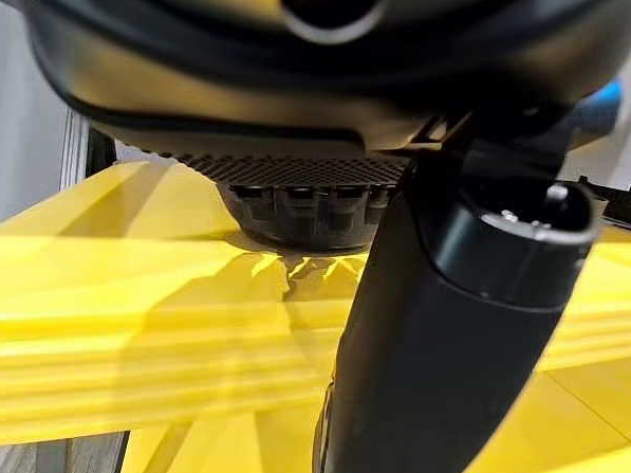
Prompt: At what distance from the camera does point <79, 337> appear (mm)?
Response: 119 millimetres

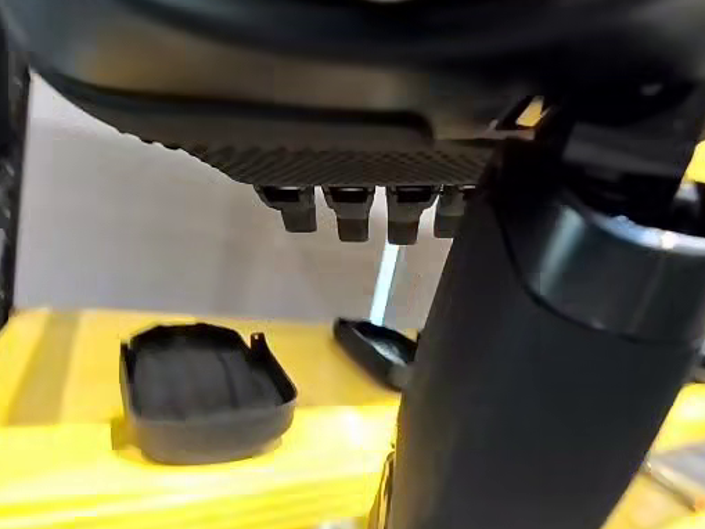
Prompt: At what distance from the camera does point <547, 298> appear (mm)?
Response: 53 millimetres

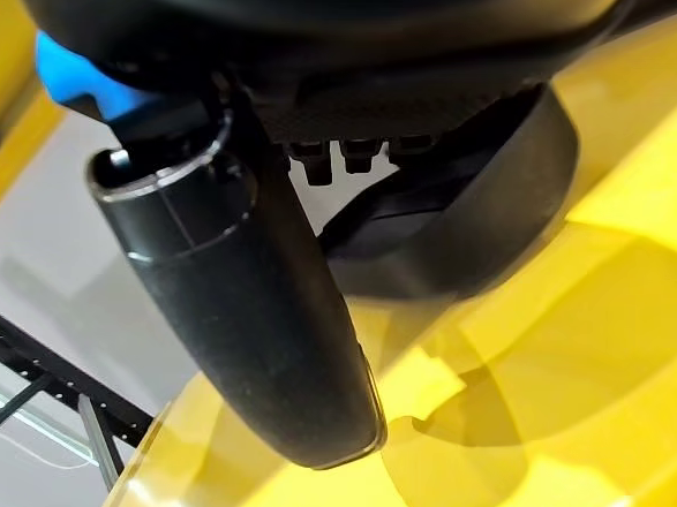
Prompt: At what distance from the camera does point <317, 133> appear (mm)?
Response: 77 millimetres

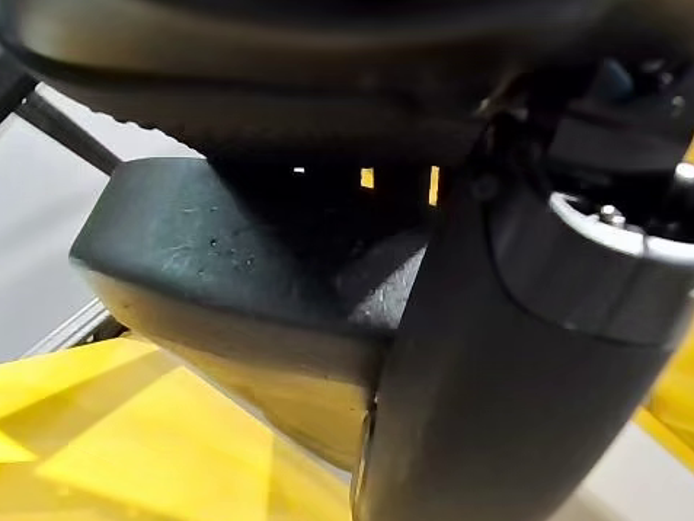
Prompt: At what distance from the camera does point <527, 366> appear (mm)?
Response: 59 millimetres

